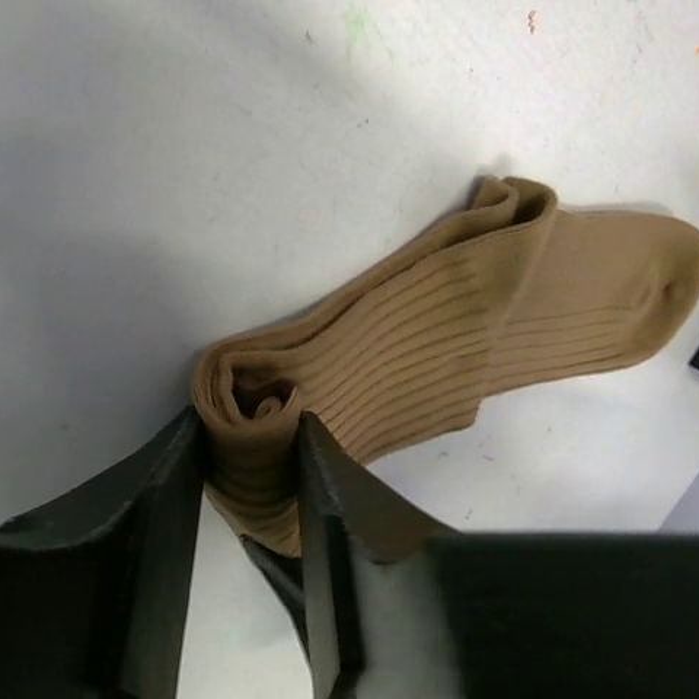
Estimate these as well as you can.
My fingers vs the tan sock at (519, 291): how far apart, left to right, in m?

Right: 0.084 m.

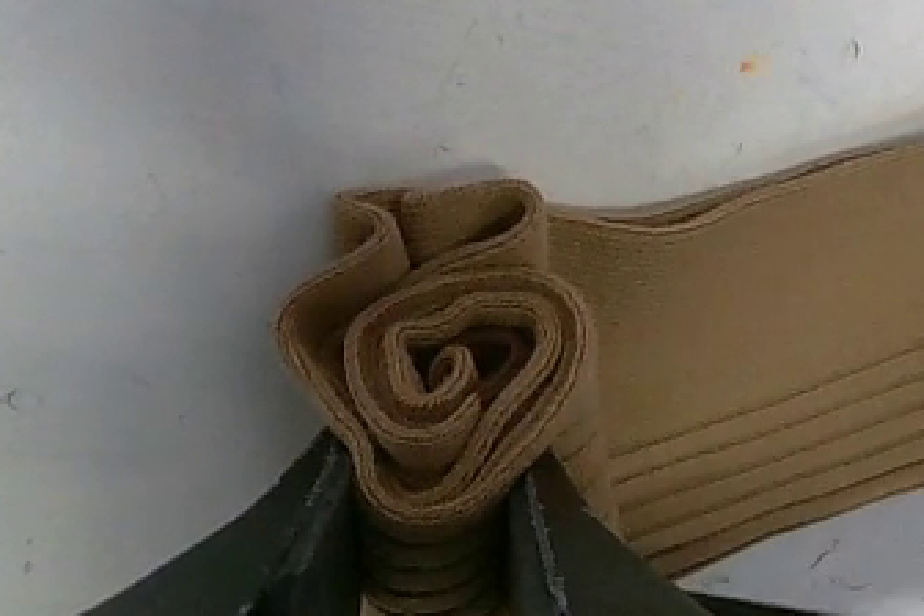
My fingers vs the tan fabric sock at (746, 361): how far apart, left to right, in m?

Right: 0.052 m.

